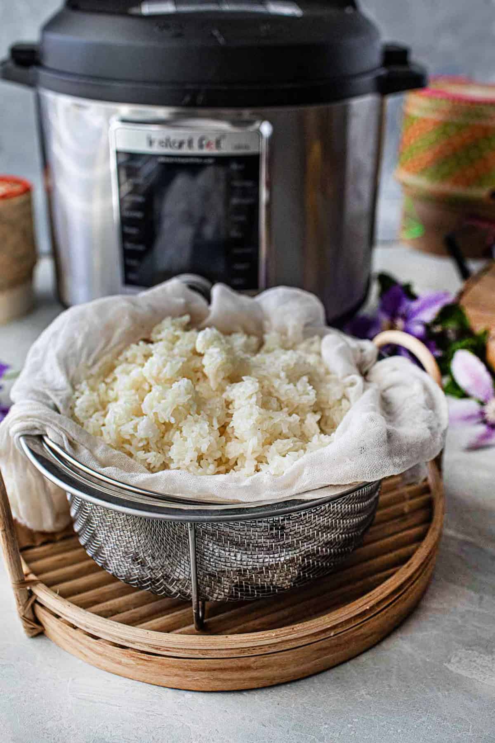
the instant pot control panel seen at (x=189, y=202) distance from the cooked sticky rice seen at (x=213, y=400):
0.271 metres
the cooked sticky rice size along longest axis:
0.168 metres
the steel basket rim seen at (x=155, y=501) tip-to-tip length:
0.197 metres
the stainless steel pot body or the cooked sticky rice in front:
the cooked sticky rice
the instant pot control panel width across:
0.126 metres
